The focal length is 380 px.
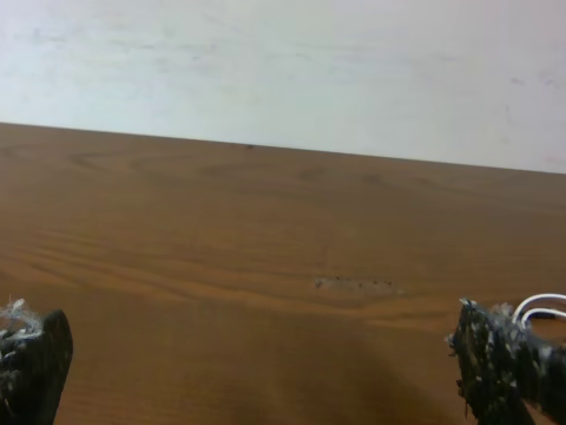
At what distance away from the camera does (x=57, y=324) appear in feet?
0.279

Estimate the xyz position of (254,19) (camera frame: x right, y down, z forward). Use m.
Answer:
(-0.040, -0.263, 0.517)

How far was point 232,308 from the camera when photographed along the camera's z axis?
319mm

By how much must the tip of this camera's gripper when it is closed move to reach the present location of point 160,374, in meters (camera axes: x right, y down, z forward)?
(-0.078, 0.079, 0.167)

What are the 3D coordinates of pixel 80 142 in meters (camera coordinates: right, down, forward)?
(-0.314, -0.109, 0.570)

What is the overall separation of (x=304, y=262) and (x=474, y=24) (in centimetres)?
39.7

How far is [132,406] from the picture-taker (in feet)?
0.789

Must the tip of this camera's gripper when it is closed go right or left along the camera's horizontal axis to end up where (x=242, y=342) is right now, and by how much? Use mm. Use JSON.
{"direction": "left", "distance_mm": 24}

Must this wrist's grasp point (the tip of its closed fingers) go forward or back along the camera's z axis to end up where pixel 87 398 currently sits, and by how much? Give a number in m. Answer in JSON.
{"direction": "forward", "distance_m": 0.147}

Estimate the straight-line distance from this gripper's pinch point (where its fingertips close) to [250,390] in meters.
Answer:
0.187

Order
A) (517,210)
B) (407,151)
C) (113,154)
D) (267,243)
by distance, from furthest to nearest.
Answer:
(407,151)
(113,154)
(517,210)
(267,243)

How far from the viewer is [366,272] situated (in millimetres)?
375

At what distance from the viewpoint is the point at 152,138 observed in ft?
1.965

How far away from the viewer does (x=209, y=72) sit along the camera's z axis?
55.4cm

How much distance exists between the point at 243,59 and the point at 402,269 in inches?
14.26

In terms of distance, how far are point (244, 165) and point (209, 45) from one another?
0.178 meters

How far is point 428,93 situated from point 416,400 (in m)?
0.433

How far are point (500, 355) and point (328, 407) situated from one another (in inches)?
7.92

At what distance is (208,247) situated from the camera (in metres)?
0.384

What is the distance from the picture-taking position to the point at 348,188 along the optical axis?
20.21 inches

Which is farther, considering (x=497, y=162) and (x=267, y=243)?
(x=497, y=162)

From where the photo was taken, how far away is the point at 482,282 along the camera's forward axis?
0.377 meters

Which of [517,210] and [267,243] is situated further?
[517,210]

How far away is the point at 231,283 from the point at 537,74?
1.663ft

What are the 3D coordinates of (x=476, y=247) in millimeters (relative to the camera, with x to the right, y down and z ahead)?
(208, 37, 426)

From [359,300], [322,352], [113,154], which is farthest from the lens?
[113,154]

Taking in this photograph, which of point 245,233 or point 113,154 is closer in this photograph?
point 245,233
